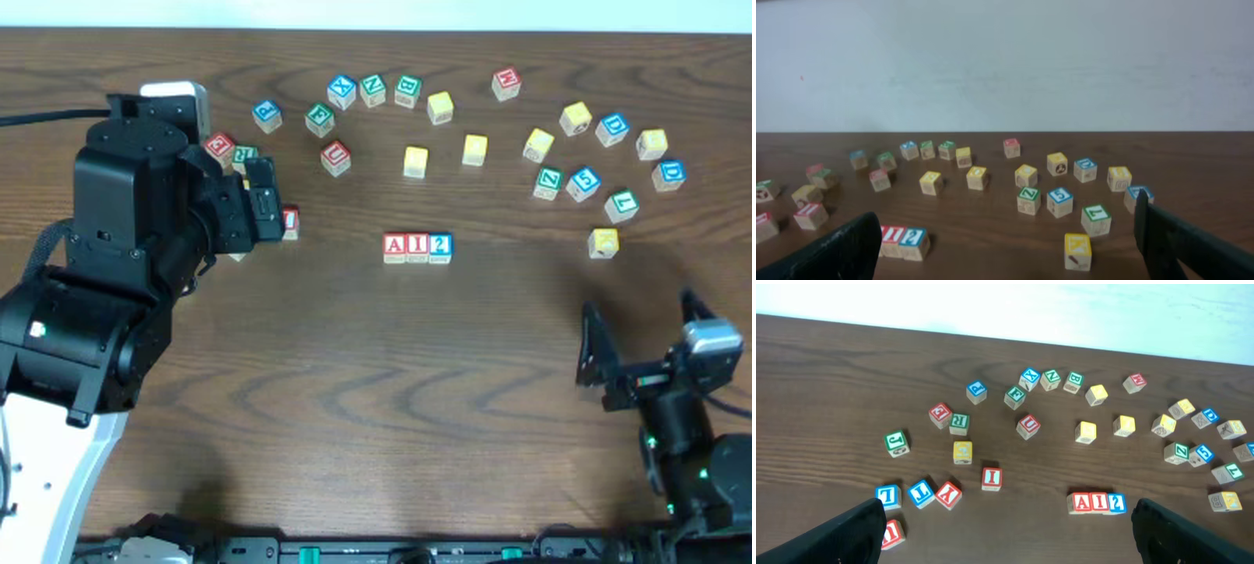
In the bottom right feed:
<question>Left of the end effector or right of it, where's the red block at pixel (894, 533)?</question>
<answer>left</answer>
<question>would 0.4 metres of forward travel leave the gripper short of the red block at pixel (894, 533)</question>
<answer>No.</answer>
